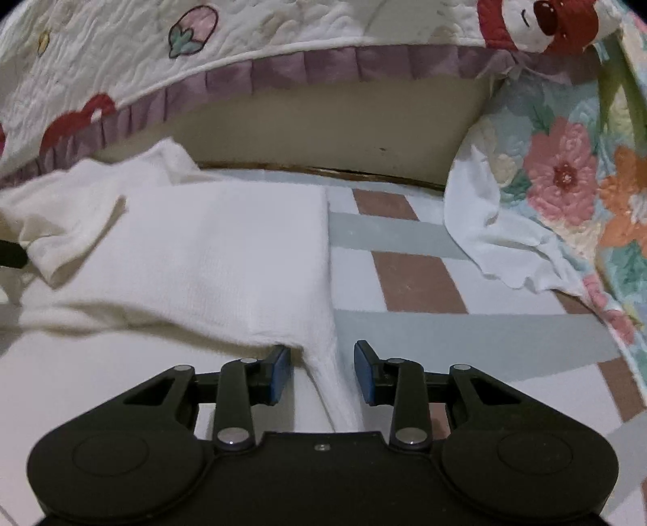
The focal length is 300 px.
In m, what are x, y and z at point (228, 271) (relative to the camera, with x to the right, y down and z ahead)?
(-0.063, -0.004, 0.195)

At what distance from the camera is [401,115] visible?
347mm

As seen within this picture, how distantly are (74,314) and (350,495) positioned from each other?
19.8 cm

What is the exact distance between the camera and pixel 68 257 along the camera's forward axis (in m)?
0.176

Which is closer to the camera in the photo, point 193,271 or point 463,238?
point 193,271

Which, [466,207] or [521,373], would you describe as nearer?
[521,373]

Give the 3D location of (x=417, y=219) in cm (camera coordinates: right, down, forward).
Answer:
(10.6, -6.4, 32.6)

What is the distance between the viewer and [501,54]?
0.801ft

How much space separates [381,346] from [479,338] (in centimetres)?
8.0

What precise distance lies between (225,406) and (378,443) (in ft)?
0.122

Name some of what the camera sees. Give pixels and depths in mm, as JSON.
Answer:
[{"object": "floral quilt", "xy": [566, 170], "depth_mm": 328}]

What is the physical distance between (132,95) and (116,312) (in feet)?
1.078

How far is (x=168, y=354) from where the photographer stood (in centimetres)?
15.6

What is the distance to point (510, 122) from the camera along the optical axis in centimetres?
31.7

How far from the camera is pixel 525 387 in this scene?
6.61 inches

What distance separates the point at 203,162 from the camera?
1.234 feet

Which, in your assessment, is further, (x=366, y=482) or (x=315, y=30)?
(x=315, y=30)

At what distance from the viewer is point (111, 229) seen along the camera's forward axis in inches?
8.51
